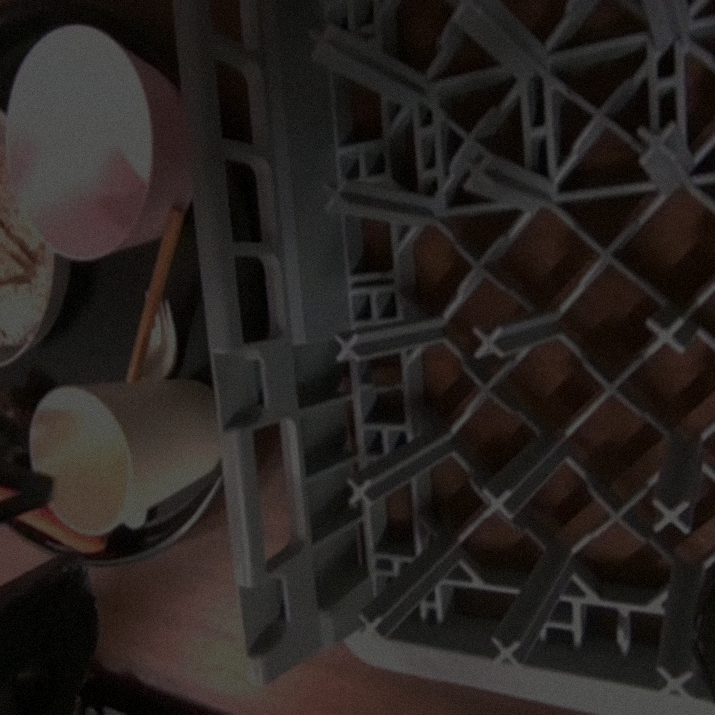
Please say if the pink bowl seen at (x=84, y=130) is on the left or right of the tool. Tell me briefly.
Going by the photo, left.
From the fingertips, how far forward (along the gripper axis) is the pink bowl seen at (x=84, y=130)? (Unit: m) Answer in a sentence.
I'd say 0.334 m.
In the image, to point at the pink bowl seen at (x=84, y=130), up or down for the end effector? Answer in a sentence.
Shift up, then it points at the pink bowl seen at (x=84, y=130).
